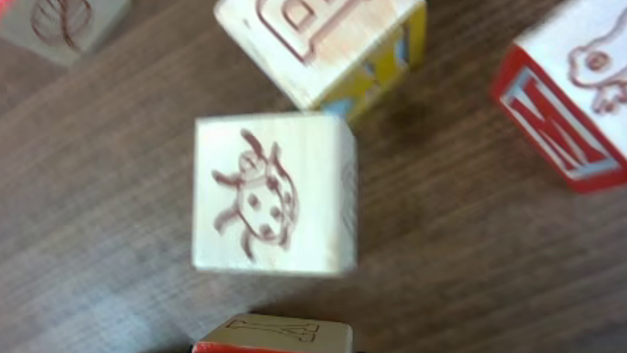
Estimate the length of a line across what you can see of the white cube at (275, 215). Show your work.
True size ≈ 3.0 cm
Edges: (275, 115), (275, 272)
Apparent size = 272 - 115 = 157 px
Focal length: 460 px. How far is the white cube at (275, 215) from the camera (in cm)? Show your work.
Depth = focal length × true size / apparent size = 460 × 3.0 / 157 = 8.8 cm
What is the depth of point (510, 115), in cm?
10.3
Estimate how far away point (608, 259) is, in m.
0.096
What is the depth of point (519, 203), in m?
0.102
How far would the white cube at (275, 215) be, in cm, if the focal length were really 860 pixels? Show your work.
Depth = focal length × true size / apparent size = 860 × 3.0 / 157 = 16.4 cm
